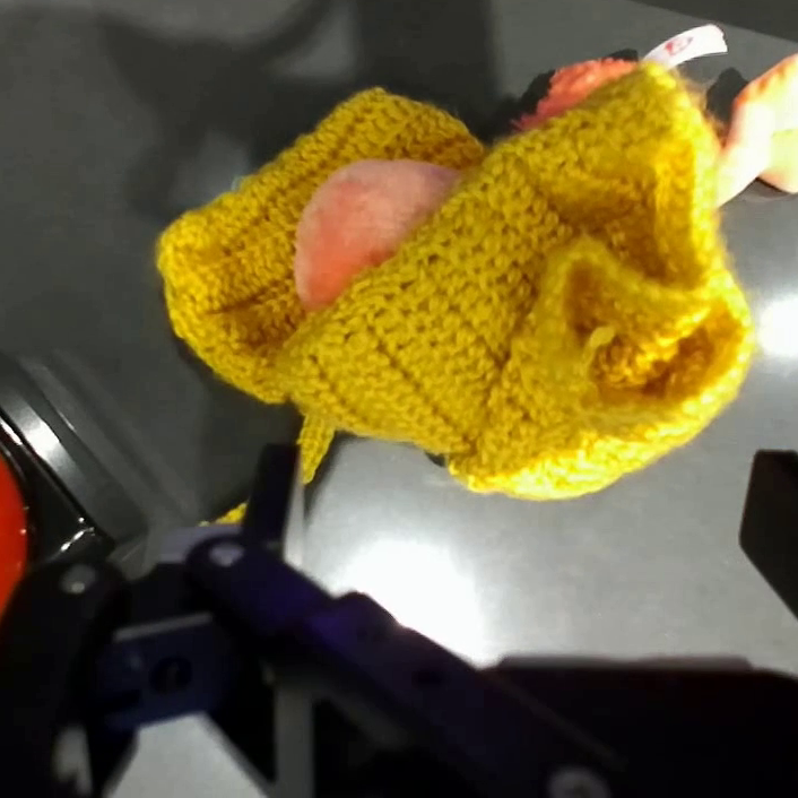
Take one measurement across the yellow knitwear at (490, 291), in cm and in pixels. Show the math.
True size: about 20.0 cm
Endpoints: (170, 321), (729, 270)
Size in pixels = sqrt((729 - 170)^2 + (321 - 270)^2) = 561 px
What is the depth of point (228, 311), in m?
0.33
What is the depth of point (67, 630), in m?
0.10
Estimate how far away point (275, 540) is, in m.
0.12
